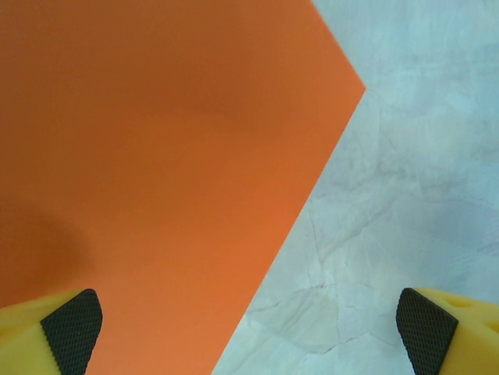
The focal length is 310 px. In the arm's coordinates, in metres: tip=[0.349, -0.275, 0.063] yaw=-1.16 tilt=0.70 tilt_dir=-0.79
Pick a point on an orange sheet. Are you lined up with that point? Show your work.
Orange sheet: pixel (172, 128)
Where the gripper would land if it went straight down: (184, 258)
Gap right in the picture ~ -0.003 m
Gap up in the picture ~ 0.051 m
Picture right, in the arm's axes = (cos(yaw), sin(yaw)) = (cos(-1.16), sin(-1.16)) = (0.399, -0.917)
Picture up, in the arm's axes = (-sin(yaw), cos(yaw)) = (0.917, 0.399)
Move = gap right * picture right + gap up * picture up = -0.003 * (0.399, -0.917) + 0.051 * (0.917, 0.399) = (0.046, 0.023) m
Target = tip + move = (0.349, -0.275) + (0.046, 0.023) = (0.395, -0.252) m
Distance to move = sqrt(0.046**2 + 0.023**2) = 0.051 m
Lined up (within 0.02 m)? 0.051 >= 0.02, so no
